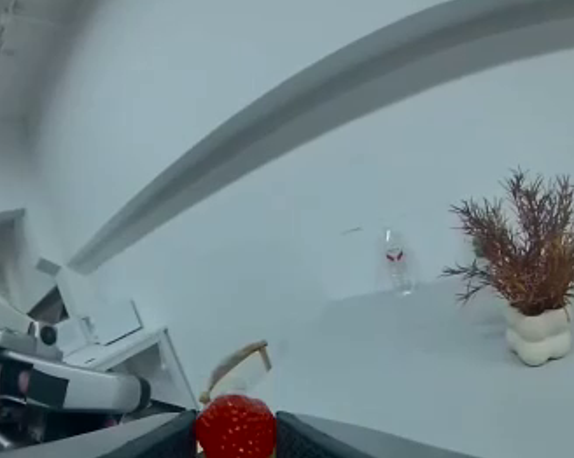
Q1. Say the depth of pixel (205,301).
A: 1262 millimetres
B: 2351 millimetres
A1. A

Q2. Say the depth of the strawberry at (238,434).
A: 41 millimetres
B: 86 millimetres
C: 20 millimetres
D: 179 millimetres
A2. B

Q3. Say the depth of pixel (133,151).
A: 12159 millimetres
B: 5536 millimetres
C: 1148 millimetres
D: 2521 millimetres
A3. C

